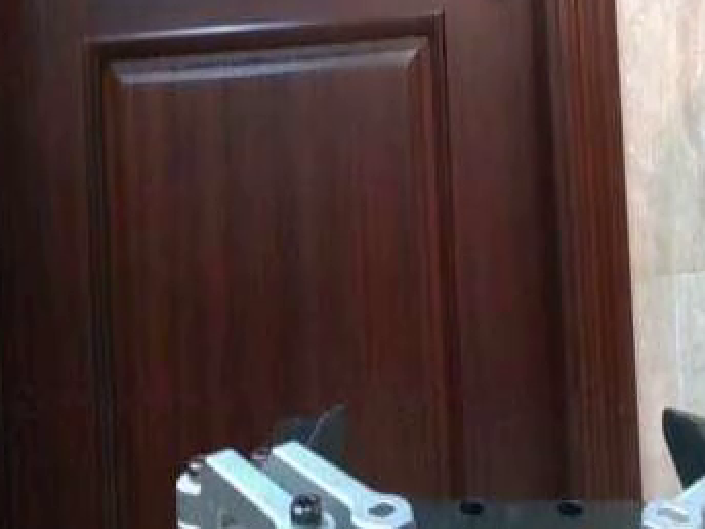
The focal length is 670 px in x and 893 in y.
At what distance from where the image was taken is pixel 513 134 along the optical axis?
77.5cm

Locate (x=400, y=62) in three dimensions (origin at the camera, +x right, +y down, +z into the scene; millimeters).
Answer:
(59, -183, 793)

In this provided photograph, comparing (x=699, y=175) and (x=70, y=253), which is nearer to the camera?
(x=699, y=175)

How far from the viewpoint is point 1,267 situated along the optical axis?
85.0 centimetres

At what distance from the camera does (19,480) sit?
0.851 m

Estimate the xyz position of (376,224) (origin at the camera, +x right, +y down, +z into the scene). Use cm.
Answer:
(3.1, -3.7, 80.1)

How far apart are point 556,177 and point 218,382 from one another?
0.434 metres

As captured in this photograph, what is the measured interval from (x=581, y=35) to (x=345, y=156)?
296mm

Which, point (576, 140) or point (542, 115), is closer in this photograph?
point (576, 140)

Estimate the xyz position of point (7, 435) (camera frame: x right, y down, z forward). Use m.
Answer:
(-0.386, 0.144, 0.850)

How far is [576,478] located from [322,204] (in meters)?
0.377

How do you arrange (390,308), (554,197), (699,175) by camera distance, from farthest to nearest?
(390,308), (554,197), (699,175)

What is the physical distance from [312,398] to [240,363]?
0.090 meters

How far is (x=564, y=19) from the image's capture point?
67.0 centimetres

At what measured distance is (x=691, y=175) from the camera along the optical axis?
65.2cm

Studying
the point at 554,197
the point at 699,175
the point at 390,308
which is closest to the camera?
the point at 699,175

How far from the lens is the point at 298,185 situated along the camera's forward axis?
32.01 inches

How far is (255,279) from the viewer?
0.823 meters

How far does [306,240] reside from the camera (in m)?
0.813

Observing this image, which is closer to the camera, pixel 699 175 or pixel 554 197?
pixel 699 175

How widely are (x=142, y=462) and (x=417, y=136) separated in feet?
1.413

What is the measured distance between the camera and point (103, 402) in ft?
2.774

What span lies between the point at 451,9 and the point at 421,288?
25.5 cm
